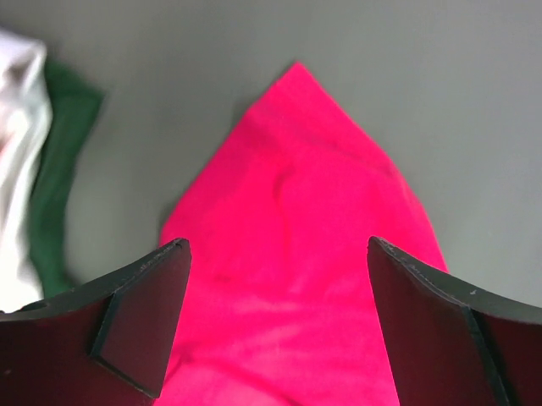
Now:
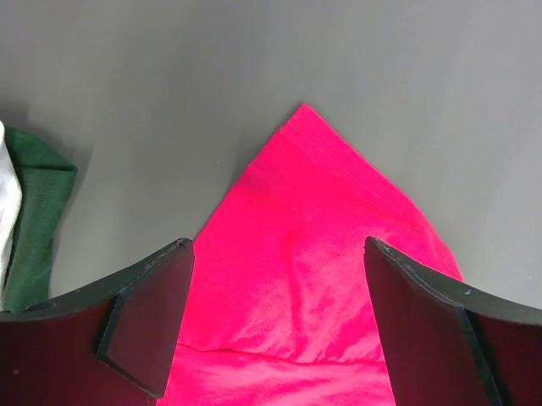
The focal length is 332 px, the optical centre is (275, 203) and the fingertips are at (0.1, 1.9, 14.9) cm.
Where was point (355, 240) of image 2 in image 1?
[338, 185]
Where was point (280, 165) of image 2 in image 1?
[275, 114]
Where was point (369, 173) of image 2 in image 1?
[350, 127]
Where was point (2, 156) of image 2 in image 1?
[40, 82]
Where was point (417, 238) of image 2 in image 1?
[393, 189]
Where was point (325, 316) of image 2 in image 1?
[311, 255]
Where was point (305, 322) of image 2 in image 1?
[292, 259]
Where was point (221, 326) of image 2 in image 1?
[216, 258]
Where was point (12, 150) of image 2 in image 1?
[48, 78]
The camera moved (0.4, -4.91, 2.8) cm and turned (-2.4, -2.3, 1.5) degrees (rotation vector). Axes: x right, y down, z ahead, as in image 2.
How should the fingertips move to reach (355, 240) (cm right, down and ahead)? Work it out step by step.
Match in image 1: (338, 185)
Lens distortion: small
Without the rotation = (338, 185) rotated by (2.4, 2.3, -1.5) degrees = (351, 169)
Shift in y = 169 - 240 = -71 px
Pixels from centre = 169 - 203 = -34 px
Depth = (focal length · move down - pixels from centre · move ahead) / shift = (332 · (-4.91) - (-34) · 2.8) / (-71) = (-1630.12 - (-95.2)) / (-71) = -1534.92 / (-71) = 21.6 cm
Right of the camera = (x - centre x) · depth / focal length = (355 - 275) · 21.6 / 332 = 5.2 cm
Down from the camera = (y - centre y) · depth / focal length = (240 - 203) · 21.6 / 332 = 2.4 cm
Offset = (right, down, depth) - fingertips = (5.2, 2.4, 21.6) - (0.1, 1.9, 14.9) = (5.1, 0.5, 6.7) cm
If I closed now, would that point be between the fingertips? no
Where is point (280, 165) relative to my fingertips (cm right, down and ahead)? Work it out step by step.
Match in image 1: (275, 114)
Lens distortion: small
Without the rotation = (275, 114) rotated by (2.4, 2.3, -1.5) degrees = (286, 99)
Shift in y = 99 - 165 = -66 px
Pixels from centre = 99 - 203 = -104 px
Depth = (focal length · move down - pixels from centre · move ahead) / shift = (332 · (-4.91) - (-104) · 2.8) / (-66) = (-1630.12 - (-291.2)) / (-66) = -1338.92 / (-66) = 20.3 cm
Right of the camera = (x - centre x) · depth / focal length = (280 - 275) · 20.3 / 332 = 0.3 cm
Down from the camera = (y - centre y) · depth / focal length = (165 - 203) · 20.3 / 332 = -2.3 cm
Offset = (right, down, depth) - fingertips = (0.3, -2.3, 20.3) - (0.1, 1.9, 14.9) = (0.2, -4.2, 5.4) cm
If I closed now, would that point be between the fingertips? no
